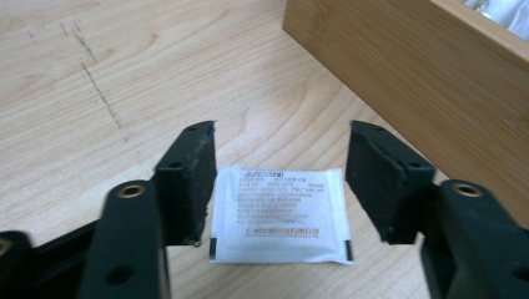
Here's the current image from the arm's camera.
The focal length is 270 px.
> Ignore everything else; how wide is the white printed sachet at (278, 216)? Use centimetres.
About 4.5 centimetres across.
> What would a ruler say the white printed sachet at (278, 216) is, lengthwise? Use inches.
Best guess, 2.7 inches.
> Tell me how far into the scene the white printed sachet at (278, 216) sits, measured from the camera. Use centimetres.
About 13.3 centimetres.
